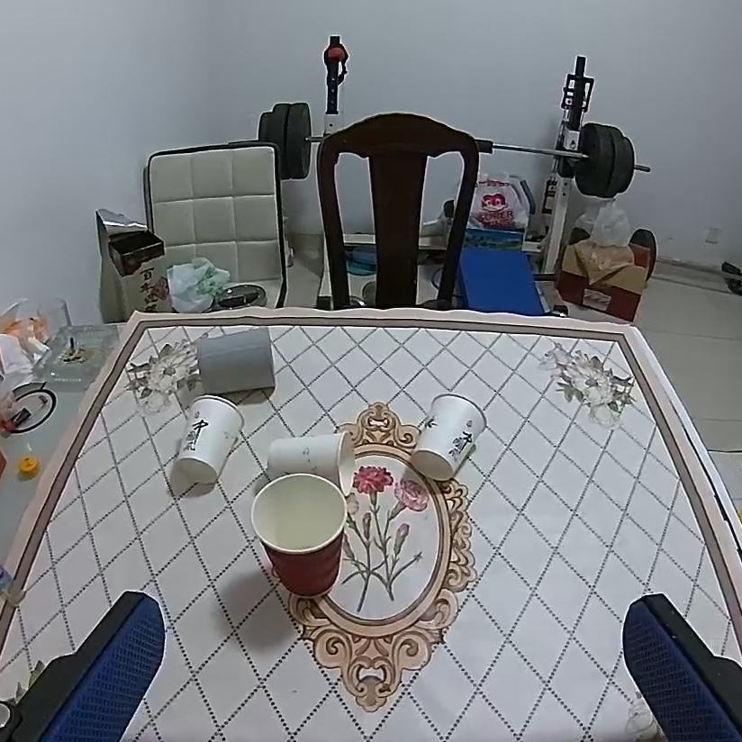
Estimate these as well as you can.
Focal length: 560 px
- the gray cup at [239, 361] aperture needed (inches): 4.1
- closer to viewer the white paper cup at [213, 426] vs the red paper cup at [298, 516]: red paper cup
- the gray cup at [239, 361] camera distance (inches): 28.8
